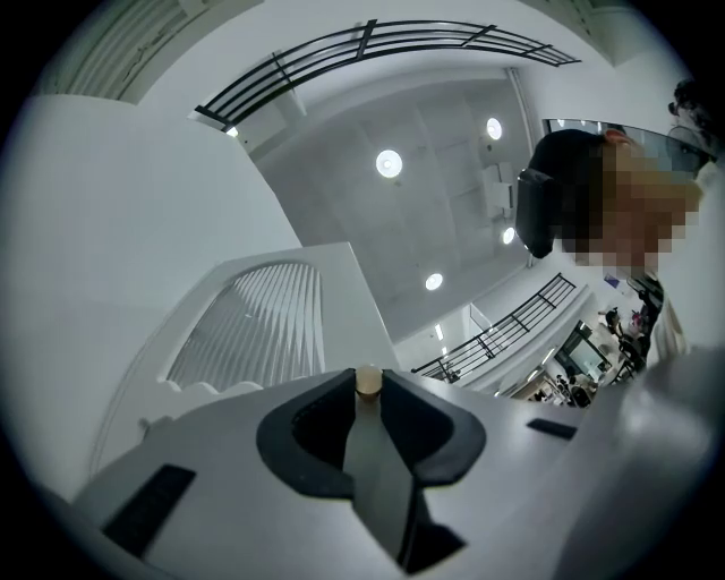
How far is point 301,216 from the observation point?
13.527ft

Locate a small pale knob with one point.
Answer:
(369,383)

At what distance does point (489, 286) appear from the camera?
532.3 cm

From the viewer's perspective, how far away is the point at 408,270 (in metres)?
5.405

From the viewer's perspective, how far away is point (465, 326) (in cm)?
684.3

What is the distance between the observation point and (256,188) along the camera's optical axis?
4.334ft

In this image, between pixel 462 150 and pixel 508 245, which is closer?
pixel 462 150

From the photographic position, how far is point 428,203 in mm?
4348

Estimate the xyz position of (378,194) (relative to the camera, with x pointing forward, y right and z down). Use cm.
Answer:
(409.1, 35.3, -242.5)

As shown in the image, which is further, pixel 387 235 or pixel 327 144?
pixel 387 235

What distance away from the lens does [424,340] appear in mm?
6851

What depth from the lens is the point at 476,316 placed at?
5421mm

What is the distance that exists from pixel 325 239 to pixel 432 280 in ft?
10.517

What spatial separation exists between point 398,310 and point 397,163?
182.71 inches

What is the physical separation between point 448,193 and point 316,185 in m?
3.558

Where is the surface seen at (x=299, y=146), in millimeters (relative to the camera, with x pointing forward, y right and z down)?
(3120, -1496, -3237)

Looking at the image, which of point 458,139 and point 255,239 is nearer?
point 255,239

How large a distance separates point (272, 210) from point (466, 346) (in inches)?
242.88
